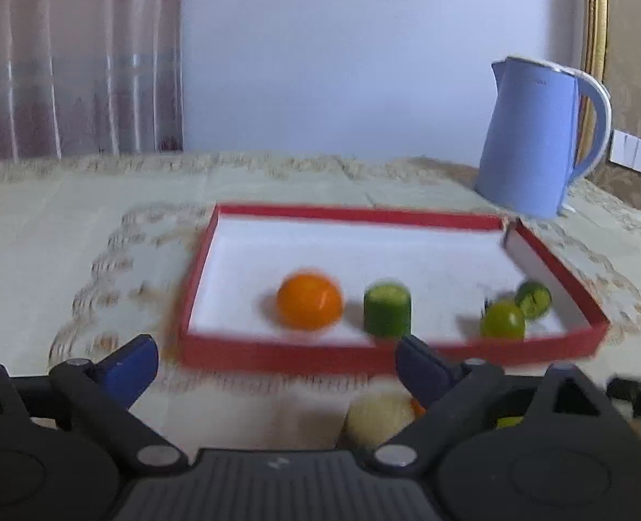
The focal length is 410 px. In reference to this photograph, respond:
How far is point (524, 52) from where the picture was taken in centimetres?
94.1

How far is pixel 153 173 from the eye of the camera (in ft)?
1.741

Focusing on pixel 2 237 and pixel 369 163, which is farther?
pixel 369 163

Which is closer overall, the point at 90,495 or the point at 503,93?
the point at 90,495

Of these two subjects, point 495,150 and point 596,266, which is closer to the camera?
point 596,266

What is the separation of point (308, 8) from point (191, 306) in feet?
3.618

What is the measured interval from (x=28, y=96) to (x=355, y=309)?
0.926m

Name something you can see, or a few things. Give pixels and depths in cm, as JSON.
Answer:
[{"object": "upright dark green cucumber chunk", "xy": [387, 310], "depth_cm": 26.2}, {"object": "round orange citrus fruit", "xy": [310, 299], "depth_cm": 25.8}, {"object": "round green tomato-like fruit", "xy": [502, 319], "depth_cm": 26.7}]

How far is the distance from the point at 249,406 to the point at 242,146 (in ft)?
3.877

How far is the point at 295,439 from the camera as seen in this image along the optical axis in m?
0.198

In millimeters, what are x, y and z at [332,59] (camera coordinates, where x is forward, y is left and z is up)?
(1096, -47, 593)

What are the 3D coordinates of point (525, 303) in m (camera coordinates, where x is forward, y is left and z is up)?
(0.304, -0.171, -0.037)

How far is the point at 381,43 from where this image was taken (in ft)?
3.422

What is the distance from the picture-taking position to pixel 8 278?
0.277 m

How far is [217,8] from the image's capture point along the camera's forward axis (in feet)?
3.531

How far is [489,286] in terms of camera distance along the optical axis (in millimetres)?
355

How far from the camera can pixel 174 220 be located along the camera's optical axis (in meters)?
0.412

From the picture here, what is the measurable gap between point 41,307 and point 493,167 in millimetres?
603
